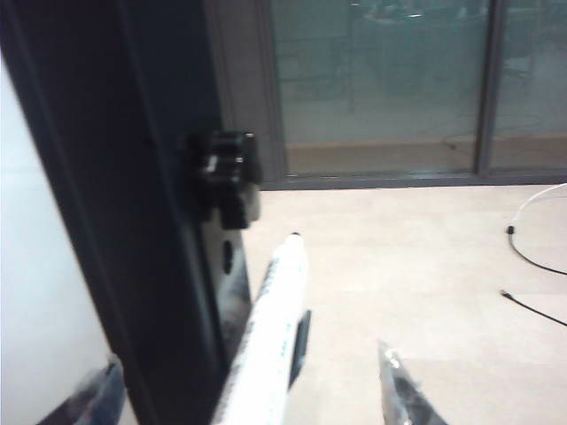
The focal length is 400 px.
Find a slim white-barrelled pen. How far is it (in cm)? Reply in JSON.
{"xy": [271, 337], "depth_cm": 10.9}
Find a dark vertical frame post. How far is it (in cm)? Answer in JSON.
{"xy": [132, 220], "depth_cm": 8.1}
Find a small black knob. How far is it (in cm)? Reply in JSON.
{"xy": [224, 172], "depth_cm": 8.5}
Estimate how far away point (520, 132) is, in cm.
195.6
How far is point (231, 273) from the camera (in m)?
0.111
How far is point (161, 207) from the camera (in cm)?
7.9
